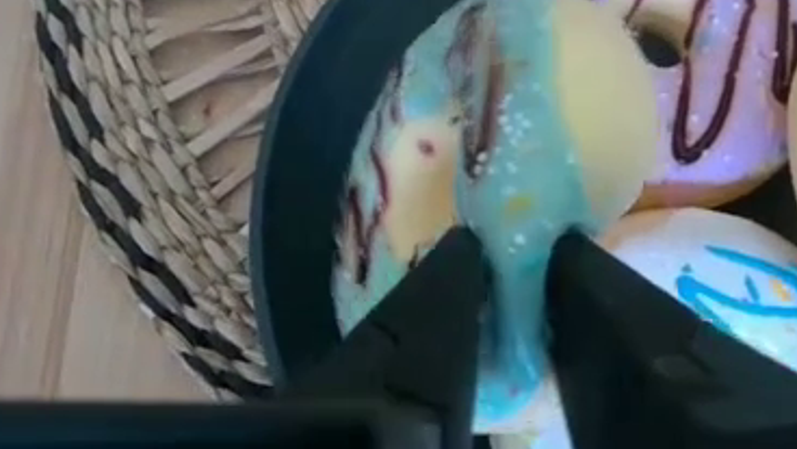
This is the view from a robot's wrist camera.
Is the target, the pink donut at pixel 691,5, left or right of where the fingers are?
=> Right
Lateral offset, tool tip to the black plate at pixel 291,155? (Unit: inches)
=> Left 1.9 inches
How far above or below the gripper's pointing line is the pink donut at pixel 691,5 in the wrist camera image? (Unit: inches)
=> Up 1.1 inches
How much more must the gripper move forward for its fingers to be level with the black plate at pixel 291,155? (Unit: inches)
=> 2.1 inches
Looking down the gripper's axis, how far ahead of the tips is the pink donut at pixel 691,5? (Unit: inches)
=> 3.0 inches
